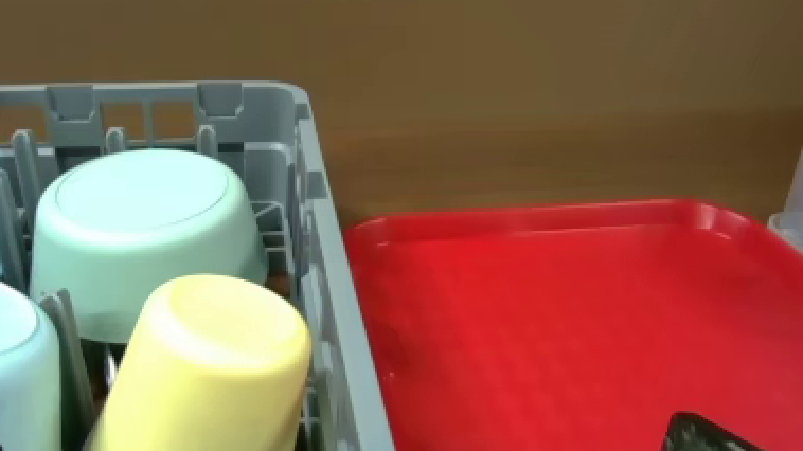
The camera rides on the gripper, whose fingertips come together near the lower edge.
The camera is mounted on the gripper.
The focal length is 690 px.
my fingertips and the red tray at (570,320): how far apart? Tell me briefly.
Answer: Roughly 13.0 inches.
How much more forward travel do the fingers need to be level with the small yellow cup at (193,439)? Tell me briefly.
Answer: 3.3 inches from the fingertips.
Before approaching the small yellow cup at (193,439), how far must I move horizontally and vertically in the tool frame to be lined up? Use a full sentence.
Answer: It's 1.6 inches to the left and 3.3 inches down in the gripper's frame.
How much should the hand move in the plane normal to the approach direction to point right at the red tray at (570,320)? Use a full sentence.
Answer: The gripper should go 5.4 inches to the right and 6.3 inches down.
